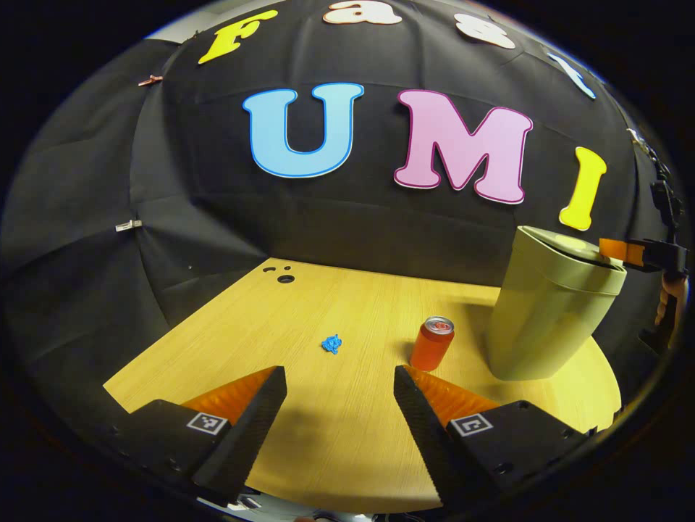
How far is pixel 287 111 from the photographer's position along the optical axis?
48.5 cm

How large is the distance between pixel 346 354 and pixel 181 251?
673 millimetres

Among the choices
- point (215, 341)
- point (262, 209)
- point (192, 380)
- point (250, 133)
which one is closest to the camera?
point (192, 380)

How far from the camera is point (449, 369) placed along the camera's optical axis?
379 mm

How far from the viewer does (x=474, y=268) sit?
2.025 ft

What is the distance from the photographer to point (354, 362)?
1.316ft

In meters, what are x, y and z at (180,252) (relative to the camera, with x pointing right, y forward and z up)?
(-0.582, 0.659, 0.038)

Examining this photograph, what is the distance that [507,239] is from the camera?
536mm

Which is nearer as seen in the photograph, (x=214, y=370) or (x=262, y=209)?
(x=214, y=370)

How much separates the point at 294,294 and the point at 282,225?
25.1cm

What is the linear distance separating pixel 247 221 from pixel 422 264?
578mm

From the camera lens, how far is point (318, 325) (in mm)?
504

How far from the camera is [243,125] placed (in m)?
0.513

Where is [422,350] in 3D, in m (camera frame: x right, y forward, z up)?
(0.133, 0.366, -0.177)

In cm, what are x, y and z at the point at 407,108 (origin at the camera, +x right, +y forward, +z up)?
(15.2, 44.4, 42.9)

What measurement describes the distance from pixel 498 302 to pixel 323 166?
565mm

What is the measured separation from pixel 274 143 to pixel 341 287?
50.4 centimetres

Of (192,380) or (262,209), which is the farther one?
(262,209)

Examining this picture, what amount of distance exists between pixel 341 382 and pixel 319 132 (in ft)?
2.092

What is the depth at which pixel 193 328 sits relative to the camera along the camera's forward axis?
0.431 m

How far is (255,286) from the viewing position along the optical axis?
64.8cm

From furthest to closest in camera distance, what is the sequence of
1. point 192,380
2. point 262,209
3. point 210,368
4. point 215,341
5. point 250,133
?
point 262,209 → point 250,133 → point 215,341 → point 210,368 → point 192,380

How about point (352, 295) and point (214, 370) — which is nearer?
point (214, 370)
